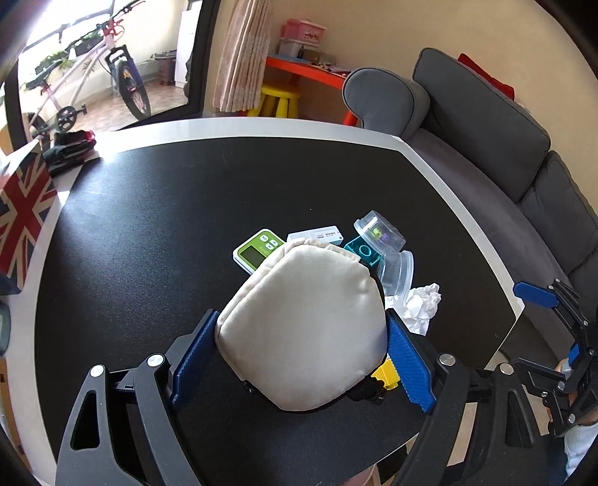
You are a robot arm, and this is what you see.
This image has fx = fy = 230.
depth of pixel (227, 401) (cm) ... 13
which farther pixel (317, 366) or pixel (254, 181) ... pixel (254, 181)
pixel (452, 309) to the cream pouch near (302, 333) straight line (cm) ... 23
